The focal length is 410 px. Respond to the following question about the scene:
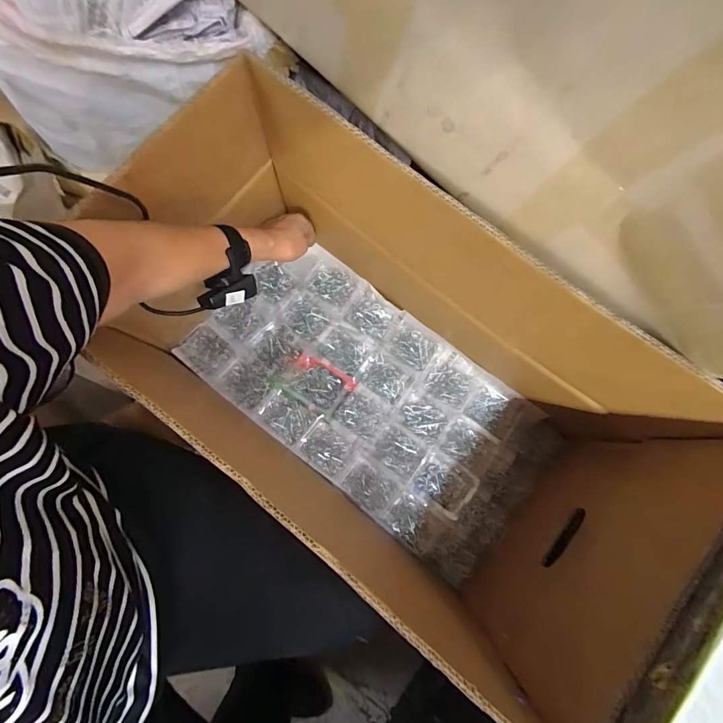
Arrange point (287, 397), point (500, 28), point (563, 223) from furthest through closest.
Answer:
point (287, 397) > point (563, 223) > point (500, 28)

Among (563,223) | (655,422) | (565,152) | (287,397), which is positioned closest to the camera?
(565,152)

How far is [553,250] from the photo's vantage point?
1.274 feet

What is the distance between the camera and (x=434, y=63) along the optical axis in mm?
315

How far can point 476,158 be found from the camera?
35.6cm

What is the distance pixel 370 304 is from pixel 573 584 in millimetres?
463

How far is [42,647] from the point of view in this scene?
0.731 ft

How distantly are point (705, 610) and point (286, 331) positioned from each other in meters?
0.57

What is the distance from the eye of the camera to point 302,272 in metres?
0.69

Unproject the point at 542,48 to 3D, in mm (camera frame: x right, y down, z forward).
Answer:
(117, -202, 262)

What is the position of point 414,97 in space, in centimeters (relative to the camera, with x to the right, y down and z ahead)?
(4.5, -22.6, 34.8)

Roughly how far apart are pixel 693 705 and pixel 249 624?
40.6 centimetres

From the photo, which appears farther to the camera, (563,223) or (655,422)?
(655,422)

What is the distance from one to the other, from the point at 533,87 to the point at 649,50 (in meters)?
0.07

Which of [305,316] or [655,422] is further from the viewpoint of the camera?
[305,316]

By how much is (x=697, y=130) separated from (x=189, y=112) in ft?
1.29

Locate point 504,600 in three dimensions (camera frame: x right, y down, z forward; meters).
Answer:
(0.177, 0.295, 0.511)

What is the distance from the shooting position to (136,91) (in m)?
0.40

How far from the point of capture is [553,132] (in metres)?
0.30

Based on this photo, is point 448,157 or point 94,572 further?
point 448,157

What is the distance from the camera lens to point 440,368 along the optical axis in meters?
0.68

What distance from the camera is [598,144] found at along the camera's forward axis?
0.29 m

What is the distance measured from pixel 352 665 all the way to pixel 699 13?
1271mm
